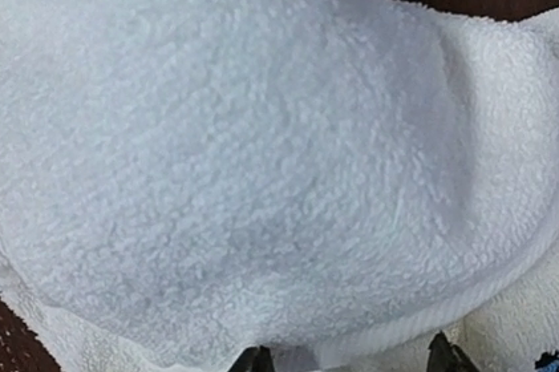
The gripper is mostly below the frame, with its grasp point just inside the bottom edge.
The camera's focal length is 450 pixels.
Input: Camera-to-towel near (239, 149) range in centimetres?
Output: 6.0
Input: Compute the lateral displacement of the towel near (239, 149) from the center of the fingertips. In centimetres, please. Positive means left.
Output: +1.6
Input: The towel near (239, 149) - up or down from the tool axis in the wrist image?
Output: up
